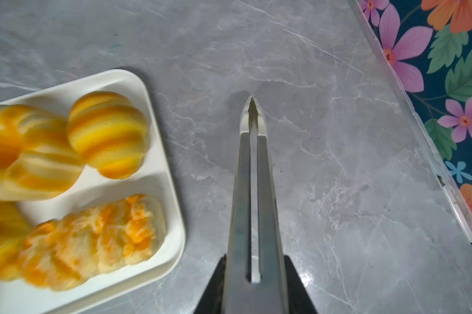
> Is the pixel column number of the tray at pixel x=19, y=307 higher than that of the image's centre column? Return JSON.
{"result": "no"}
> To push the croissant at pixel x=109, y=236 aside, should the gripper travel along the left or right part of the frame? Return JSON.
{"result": "left"}
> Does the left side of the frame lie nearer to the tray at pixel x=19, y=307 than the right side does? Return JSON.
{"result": "yes"}
